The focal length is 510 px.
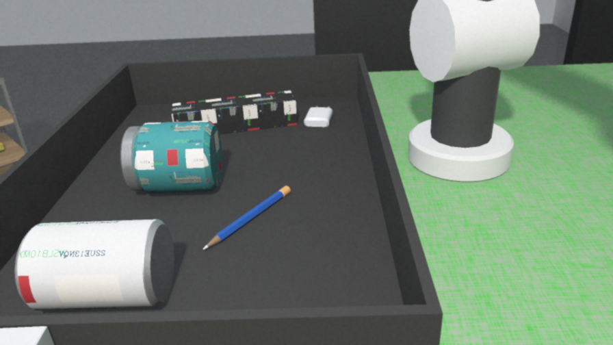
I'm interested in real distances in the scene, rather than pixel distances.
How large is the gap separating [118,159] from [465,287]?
48.7 centimetres

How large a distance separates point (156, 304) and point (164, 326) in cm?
10.0

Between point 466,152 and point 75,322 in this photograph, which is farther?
point 466,152

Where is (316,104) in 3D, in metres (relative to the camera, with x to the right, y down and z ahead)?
(0.017, -0.113, 0.854)

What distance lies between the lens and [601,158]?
25.81 inches

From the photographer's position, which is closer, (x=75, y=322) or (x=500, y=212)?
(x=75, y=322)

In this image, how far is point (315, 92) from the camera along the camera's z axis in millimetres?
877

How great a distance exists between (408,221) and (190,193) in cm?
29.9

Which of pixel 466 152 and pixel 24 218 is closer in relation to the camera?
pixel 24 218

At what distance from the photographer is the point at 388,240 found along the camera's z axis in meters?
0.52

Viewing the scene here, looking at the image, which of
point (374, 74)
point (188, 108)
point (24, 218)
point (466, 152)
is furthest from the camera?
point (374, 74)

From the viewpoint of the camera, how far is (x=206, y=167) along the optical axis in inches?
22.48

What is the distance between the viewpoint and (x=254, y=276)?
477 millimetres

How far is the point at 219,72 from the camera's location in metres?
0.86

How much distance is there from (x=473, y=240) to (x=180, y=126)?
0.34 meters

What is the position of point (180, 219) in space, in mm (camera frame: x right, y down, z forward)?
(-139, 52, 567)

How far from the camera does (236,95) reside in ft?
2.89

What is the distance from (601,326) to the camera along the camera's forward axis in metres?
0.41

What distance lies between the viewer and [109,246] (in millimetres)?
411

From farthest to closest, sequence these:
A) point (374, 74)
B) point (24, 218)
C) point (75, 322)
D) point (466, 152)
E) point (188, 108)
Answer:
point (374, 74) → point (188, 108) → point (466, 152) → point (24, 218) → point (75, 322)

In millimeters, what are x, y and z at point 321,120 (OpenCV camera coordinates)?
(23, -77, 760)

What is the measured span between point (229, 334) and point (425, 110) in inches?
22.84

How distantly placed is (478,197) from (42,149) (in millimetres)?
501
